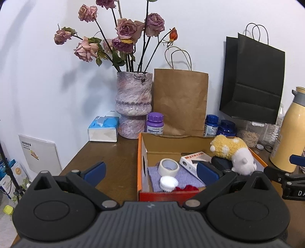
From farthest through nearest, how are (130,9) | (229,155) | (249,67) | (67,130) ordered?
(67,130)
(130,9)
(249,67)
(229,155)

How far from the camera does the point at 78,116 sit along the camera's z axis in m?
0.63

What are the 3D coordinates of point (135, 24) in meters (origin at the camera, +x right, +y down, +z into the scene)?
(-0.043, -0.262, 0.295)

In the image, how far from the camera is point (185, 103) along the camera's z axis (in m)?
0.50

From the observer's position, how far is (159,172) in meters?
0.34

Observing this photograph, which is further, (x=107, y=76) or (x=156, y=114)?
(x=107, y=76)

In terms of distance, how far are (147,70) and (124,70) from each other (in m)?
0.10

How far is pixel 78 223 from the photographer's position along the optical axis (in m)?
0.04

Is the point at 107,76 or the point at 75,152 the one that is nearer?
the point at 107,76

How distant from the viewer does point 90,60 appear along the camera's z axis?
342 millimetres

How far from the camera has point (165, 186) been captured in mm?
283

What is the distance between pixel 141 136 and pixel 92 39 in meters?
0.36

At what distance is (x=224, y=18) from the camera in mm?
413

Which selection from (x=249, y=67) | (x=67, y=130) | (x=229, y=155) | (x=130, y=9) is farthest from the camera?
(x=67, y=130)

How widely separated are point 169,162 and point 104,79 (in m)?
0.43

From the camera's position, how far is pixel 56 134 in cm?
68.1

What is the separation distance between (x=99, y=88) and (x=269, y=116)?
29.20 inches

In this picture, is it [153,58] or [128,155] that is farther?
[153,58]

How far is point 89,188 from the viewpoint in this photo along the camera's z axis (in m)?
0.07

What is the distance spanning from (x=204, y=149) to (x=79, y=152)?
402mm

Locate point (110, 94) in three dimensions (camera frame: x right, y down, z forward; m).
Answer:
(-0.176, -0.140, 0.584)

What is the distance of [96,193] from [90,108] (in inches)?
24.19

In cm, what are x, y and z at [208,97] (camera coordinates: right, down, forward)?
(24.1, -12.6, 55.7)
